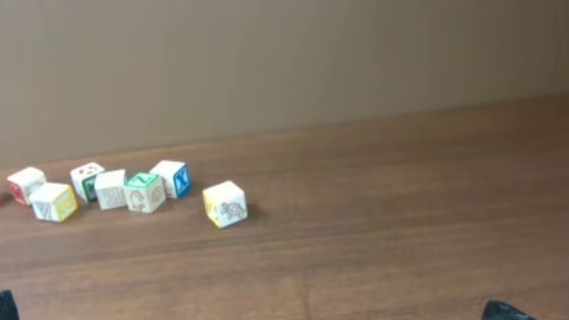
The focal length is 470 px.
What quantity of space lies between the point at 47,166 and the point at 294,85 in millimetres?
344

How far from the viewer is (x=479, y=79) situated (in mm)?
657

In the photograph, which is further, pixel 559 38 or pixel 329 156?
pixel 559 38

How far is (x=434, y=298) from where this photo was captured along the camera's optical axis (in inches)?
13.88

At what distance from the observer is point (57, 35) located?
544 mm

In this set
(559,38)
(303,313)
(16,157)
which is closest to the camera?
(303,313)

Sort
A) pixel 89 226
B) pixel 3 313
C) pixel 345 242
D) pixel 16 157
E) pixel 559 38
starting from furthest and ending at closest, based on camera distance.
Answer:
pixel 559 38 > pixel 16 157 > pixel 89 226 > pixel 345 242 > pixel 3 313

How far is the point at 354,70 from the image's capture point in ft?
2.047

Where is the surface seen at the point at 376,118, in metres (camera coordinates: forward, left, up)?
(0.652, -0.123, 0.057)

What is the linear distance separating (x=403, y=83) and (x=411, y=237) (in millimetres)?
286

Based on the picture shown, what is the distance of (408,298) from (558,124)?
0.371m

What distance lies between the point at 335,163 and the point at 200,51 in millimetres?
217

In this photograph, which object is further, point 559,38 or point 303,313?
point 559,38

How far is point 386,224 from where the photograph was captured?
436 millimetres

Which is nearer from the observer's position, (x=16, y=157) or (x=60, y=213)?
(x=60, y=213)

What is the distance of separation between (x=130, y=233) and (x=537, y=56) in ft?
1.872

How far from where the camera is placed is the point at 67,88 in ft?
1.885

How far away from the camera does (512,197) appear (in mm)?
464

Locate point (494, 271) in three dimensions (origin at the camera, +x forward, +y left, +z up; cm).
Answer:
(37.4, -15.9, -8.5)

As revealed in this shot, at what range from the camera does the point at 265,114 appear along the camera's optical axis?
0.632m

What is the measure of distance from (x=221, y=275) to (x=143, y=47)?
0.318 metres

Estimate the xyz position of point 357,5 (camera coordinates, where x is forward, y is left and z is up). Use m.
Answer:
(0.587, -0.089, 0.192)

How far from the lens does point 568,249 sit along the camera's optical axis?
39.2 centimetres
